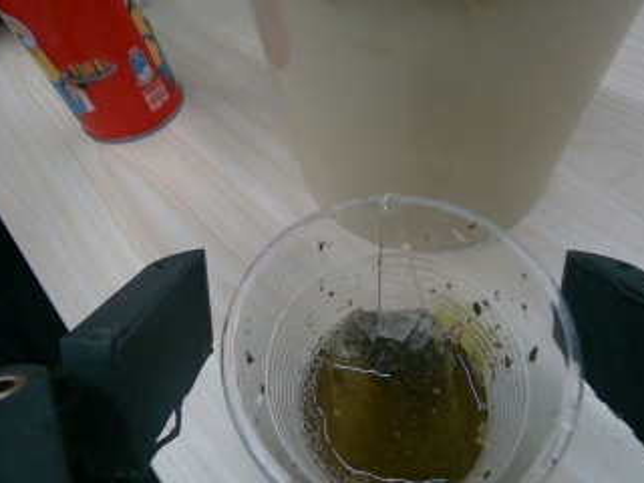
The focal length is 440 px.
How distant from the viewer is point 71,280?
22.4 centimetres

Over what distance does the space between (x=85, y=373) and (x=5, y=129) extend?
31.4cm

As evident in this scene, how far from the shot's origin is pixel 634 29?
0.288 metres

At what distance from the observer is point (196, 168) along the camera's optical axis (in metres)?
0.259

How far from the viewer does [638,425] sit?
0.237 ft

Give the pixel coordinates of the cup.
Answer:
[401, 383]

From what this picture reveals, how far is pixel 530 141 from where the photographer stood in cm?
15.9

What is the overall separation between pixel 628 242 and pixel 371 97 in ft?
0.479

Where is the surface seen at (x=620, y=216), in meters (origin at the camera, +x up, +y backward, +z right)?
(0.012, -0.205, 0.146)

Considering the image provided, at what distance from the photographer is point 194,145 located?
0.889 ft

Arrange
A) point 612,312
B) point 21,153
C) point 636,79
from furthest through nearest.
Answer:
1. point 21,153
2. point 636,79
3. point 612,312

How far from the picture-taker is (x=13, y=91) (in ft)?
1.077

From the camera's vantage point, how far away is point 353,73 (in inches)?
5.46

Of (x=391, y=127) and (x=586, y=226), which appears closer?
(x=391, y=127)

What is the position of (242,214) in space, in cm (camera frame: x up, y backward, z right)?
(1.4, -23.5, -4.2)

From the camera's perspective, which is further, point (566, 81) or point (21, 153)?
point (21, 153)

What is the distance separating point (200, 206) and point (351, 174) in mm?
99

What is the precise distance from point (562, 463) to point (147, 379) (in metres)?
0.153
